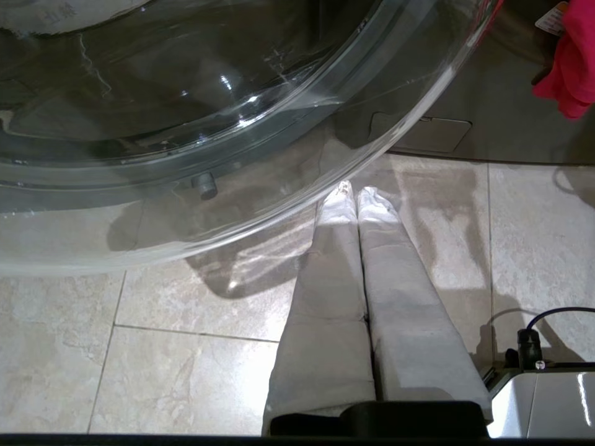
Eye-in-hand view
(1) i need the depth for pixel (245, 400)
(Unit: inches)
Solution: ~27.9 in
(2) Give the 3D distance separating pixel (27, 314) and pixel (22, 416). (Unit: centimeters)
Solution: ~17.5 cm
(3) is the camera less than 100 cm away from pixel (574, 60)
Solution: yep
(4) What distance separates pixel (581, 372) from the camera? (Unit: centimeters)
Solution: ~45.8 cm
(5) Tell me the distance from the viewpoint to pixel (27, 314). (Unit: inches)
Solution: ~30.4 in
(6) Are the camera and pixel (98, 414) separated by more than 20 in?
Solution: yep
